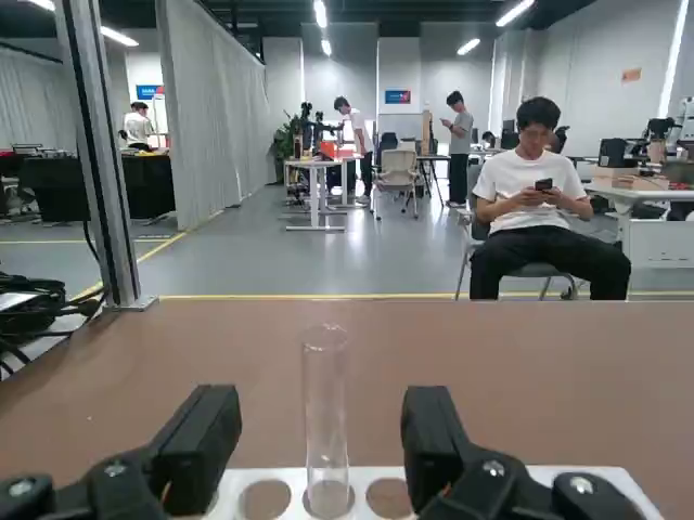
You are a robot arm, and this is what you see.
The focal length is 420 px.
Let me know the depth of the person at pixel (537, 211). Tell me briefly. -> About 7 feet from the camera.
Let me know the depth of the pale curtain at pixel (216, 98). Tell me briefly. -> About 17 feet from the camera.
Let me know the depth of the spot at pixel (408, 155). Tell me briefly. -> About 16 feet from the camera.
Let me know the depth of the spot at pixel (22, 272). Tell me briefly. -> About 11 feet from the camera.
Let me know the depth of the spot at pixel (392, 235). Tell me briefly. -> About 14 feet from the camera.
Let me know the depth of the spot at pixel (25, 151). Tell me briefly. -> About 17 feet from the camera.
